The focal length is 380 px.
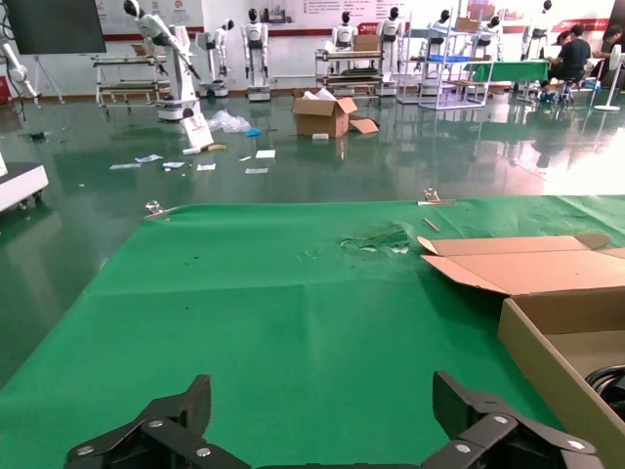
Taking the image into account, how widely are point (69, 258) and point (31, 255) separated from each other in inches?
8.09

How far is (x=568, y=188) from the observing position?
2.800 m

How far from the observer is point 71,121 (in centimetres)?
479.1

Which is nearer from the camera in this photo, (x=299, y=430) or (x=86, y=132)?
(x=299, y=430)

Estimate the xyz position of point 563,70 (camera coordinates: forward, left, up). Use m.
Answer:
(4.854, -3.257, 2.072)

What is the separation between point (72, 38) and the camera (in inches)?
179.42

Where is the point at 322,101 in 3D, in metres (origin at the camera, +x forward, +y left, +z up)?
(3.951, -0.133, 1.356)

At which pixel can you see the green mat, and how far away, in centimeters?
(292, 321), 46.0 centimeters

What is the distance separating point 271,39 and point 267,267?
221.36 inches

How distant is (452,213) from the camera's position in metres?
0.748

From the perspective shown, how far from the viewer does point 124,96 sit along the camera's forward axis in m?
5.508

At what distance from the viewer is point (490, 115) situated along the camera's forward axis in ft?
15.467

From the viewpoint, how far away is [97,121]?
4807mm

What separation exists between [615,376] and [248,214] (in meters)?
0.595

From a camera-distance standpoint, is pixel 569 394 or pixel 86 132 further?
pixel 86 132

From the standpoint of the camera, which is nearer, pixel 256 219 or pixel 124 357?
pixel 124 357

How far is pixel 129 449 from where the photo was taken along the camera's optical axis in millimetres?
115

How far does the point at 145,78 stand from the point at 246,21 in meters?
1.615
